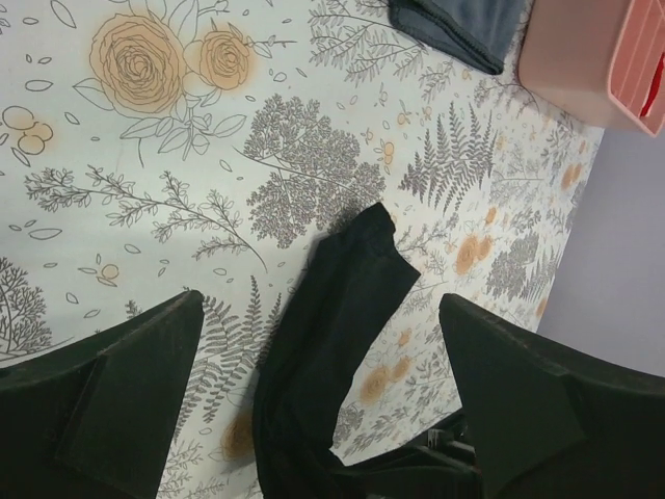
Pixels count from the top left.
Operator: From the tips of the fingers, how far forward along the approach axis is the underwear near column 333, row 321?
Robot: approx. 0.062 m
